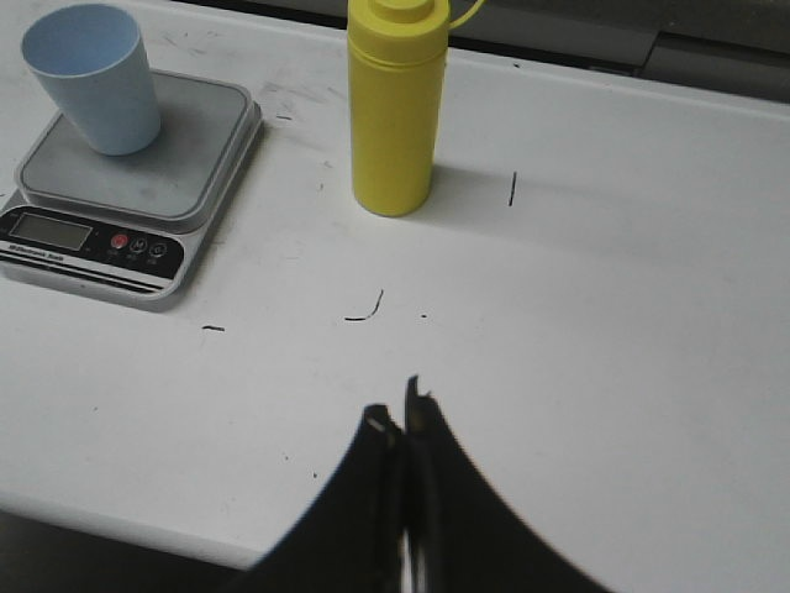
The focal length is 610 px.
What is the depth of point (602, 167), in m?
0.53
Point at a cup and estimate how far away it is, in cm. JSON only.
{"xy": [83, 50], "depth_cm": 43.2}
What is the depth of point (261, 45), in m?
0.59
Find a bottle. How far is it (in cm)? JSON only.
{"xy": [396, 36], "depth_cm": 34.9}
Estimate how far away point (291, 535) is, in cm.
7.2
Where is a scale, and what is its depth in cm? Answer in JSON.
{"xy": [116, 229], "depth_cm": 44.1}
